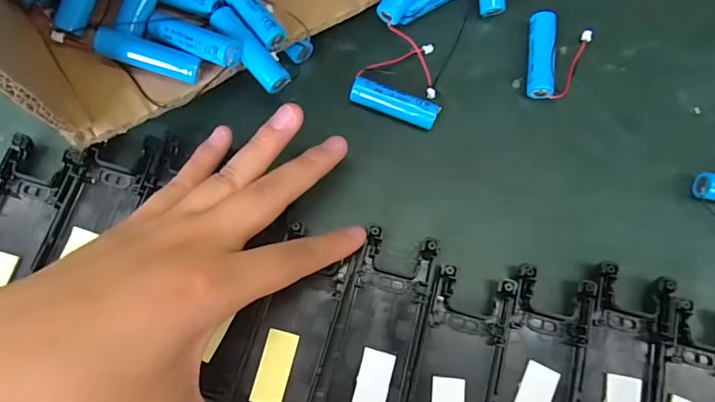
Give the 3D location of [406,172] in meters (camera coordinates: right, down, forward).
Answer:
(0.027, -0.016, 0.249)

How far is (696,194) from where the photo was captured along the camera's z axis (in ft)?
0.80

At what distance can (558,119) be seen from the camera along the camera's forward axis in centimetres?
25.7

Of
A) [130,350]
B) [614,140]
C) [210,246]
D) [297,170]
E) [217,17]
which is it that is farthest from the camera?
[614,140]

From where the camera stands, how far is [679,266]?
0.24 metres

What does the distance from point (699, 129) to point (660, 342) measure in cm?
12.5

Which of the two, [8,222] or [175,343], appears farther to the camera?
[8,222]

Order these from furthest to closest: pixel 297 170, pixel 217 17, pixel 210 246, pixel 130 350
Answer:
pixel 217 17, pixel 297 170, pixel 210 246, pixel 130 350

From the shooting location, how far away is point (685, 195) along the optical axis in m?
0.25

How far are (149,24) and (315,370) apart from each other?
19.3cm

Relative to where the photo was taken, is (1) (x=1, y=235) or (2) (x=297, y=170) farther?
(1) (x=1, y=235)

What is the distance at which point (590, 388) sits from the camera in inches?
8.79

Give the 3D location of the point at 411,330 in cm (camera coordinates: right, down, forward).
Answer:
(2.7, 6.5, 22.8)

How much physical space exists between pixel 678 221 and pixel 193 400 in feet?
0.85

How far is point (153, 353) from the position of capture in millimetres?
161

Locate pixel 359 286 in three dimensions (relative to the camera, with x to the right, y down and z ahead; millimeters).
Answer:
(1, 44, 231)

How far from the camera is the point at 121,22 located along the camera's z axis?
22.4 cm

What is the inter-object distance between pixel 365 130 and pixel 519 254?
4.21 inches

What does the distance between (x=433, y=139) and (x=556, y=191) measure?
73 millimetres

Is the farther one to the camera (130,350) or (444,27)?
(444,27)

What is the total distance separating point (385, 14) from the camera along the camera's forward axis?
0.25 meters

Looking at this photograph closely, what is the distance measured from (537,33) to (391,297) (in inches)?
6.74

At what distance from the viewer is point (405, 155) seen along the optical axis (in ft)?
0.82
